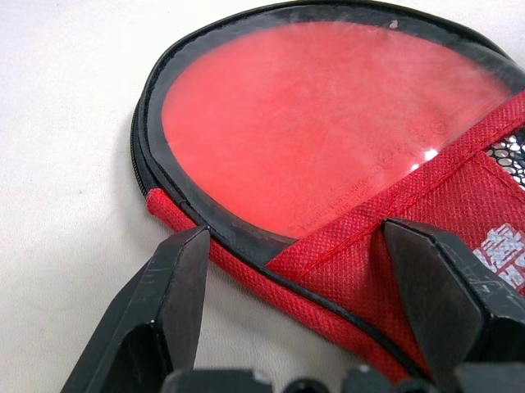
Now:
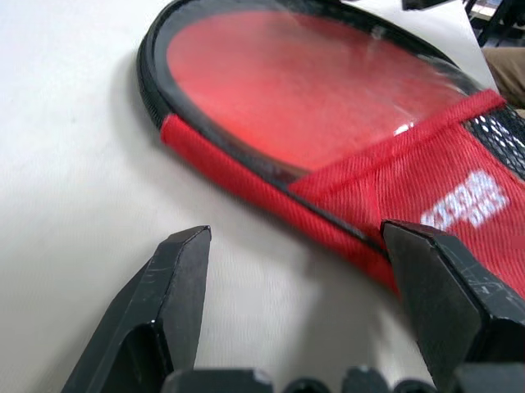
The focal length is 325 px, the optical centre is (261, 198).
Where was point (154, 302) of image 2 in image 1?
on the gripper
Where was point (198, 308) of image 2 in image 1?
on the gripper
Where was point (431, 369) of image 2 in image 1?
on the gripper
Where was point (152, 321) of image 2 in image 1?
on the gripper
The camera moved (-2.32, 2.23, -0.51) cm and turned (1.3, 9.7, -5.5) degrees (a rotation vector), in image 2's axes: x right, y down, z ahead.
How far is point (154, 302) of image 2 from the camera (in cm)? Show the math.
Same point in image 1: it moves with the camera, so can't triangulate
Depth ≈ 6.3 cm
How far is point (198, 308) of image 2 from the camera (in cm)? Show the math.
Same point in image 1: it moves with the camera, so can't triangulate
Depth ≈ 8.3 cm
